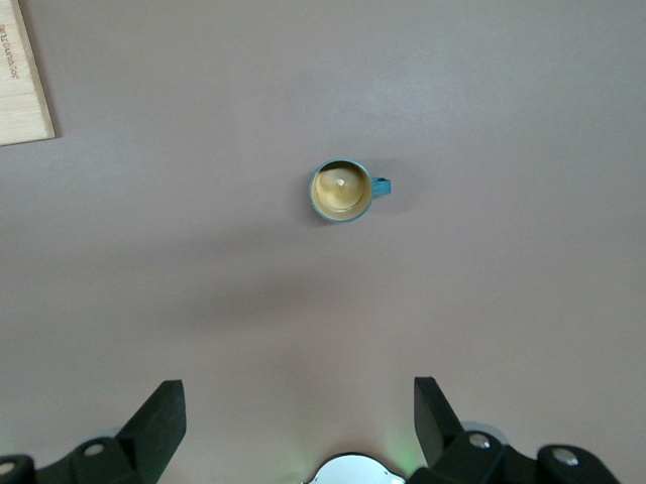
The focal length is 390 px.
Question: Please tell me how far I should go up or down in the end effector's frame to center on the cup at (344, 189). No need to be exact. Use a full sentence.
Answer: The up/down move of the end effector in its own frame that lines it up with the cup at (344, 189) is 9 centimetres up.

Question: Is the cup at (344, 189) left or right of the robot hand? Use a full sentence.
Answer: Aligning the TCP with the cup at (344, 189) requires a shift to the right.

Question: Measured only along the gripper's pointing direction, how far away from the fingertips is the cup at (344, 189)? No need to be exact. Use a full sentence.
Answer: Ignoring sideways offset, the cup at (344, 189) is ahead of the fingertips along the tool axis by 43 centimetres.

